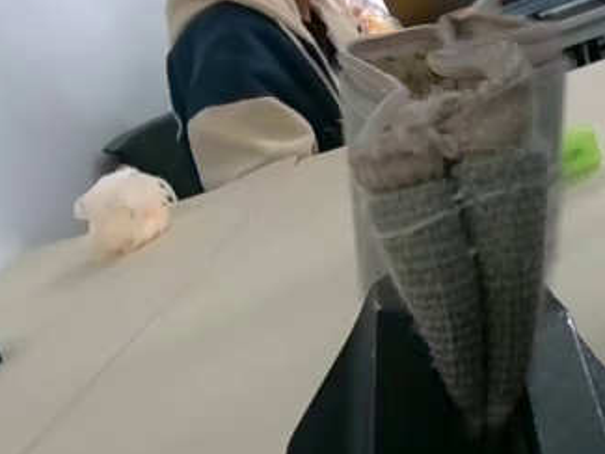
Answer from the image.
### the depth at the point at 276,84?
35.7 inches

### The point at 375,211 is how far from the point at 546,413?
0.9 inches

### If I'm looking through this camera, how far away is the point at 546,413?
2.4 inches

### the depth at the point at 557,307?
2.9 inches

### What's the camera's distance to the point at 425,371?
2.6 inches

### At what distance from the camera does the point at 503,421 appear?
2.5 inches

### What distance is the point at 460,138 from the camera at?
2.4 inches

